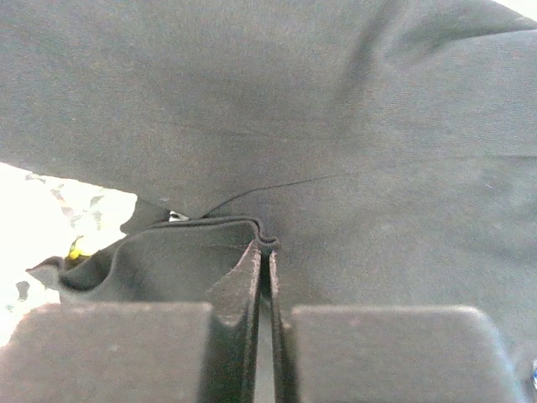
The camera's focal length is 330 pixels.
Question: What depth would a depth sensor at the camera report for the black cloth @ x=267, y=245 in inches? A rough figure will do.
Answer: That's 5 inches.

